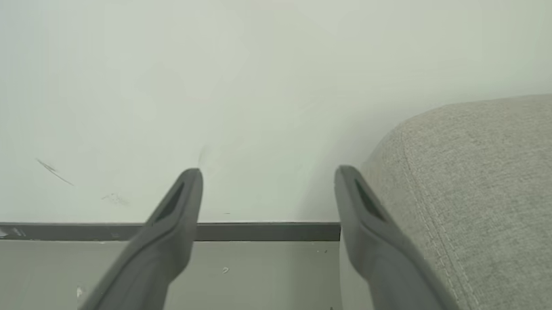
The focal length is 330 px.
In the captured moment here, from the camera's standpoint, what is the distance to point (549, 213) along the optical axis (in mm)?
172

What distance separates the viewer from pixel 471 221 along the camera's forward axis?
18.5cm

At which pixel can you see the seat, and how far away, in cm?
(548, 208), 17.4 cm

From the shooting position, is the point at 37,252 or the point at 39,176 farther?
the point at 37,252

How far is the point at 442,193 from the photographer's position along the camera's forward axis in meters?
0.21

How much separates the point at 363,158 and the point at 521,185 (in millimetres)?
278

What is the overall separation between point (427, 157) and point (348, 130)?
0.676ft

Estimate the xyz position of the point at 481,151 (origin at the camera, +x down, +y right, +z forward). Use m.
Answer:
(-0.002, 0.129, 0.221)

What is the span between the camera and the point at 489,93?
0.40 meters

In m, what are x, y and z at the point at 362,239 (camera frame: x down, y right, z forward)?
(0.021, 0.021, 0.082)

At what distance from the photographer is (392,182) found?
0.815 ft

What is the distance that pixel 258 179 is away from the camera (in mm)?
503

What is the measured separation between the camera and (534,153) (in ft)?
0.68

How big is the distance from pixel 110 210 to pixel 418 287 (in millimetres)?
593

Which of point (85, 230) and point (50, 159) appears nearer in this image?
point (50, 159)

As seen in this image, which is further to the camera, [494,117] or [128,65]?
[128,65]

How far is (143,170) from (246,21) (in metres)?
0.28

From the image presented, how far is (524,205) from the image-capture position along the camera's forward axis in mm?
180
